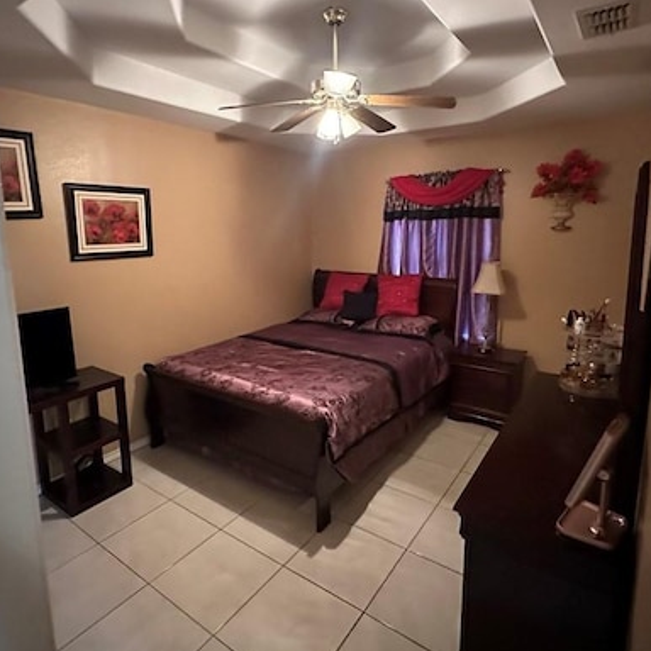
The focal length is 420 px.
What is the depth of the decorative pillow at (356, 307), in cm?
384.2
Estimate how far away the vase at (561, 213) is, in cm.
327.2
